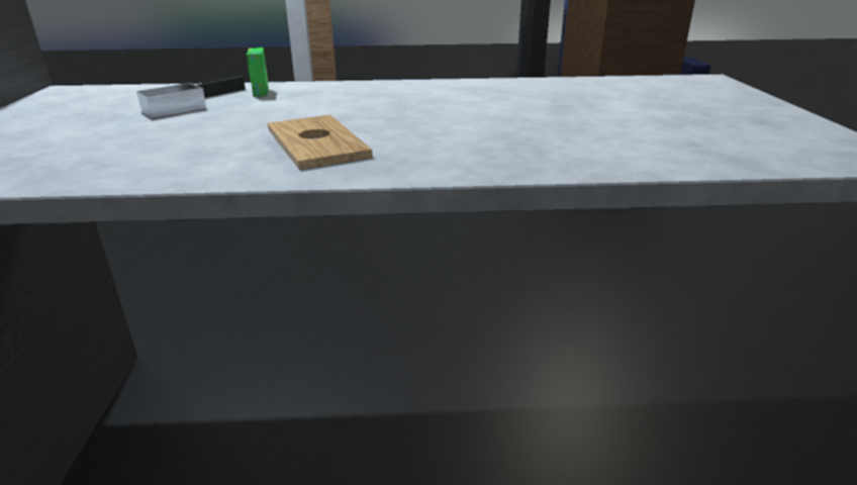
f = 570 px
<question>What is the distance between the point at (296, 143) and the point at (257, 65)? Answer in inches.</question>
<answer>~12 inches</answer>
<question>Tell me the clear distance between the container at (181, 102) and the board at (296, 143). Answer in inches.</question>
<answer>~7 inches</answer>
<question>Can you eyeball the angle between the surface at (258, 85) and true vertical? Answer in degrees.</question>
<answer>~0 deg</answer>
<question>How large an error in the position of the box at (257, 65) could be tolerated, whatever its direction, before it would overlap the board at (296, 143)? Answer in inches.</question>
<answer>~7 inches</answer>
